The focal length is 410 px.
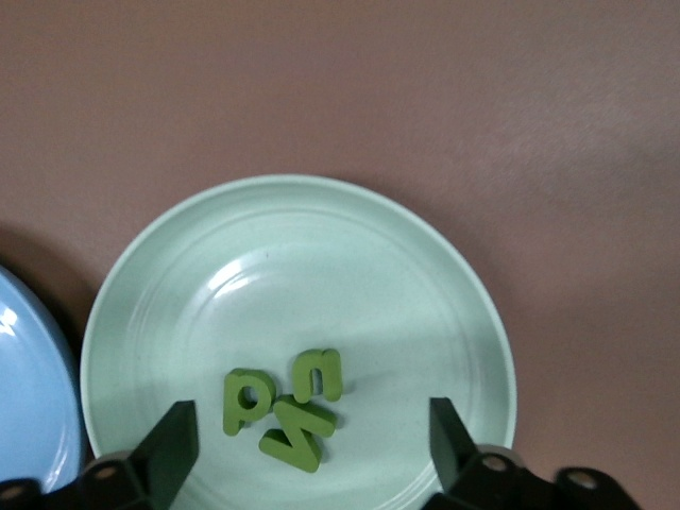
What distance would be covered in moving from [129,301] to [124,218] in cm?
4.7

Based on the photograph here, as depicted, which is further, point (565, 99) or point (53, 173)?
point (53, 173)

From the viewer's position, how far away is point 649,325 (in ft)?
0.627

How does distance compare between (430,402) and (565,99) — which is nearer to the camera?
(430,402)

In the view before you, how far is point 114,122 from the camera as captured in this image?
21.0cm

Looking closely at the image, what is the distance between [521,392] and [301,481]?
11.9 centimetres

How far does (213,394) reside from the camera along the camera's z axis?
209 millimetres

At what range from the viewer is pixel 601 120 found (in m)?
0.186

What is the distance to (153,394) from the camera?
0.678ft

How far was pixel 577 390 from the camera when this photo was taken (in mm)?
197

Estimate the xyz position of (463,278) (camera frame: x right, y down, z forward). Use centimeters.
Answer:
(5.2, 0.9, 17.4)

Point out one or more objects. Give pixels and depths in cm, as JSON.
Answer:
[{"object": "green plate", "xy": [160, 276], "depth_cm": 19.6}]

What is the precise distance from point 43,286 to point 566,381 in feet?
0.905

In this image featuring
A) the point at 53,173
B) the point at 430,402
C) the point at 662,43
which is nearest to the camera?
the point at 430,402

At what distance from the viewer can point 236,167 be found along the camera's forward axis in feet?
0.674

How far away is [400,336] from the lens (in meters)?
0.197

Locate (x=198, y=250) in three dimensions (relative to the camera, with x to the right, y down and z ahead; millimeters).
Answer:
(-69, -3, 196)

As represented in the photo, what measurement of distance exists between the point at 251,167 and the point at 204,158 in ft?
0.081
